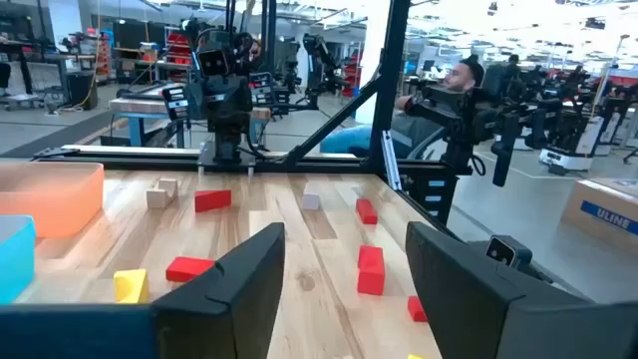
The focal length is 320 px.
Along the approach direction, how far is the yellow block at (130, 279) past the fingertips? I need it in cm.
17.2
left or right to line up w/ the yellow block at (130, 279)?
left
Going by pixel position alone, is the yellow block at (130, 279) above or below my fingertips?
below
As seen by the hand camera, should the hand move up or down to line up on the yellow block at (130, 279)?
down
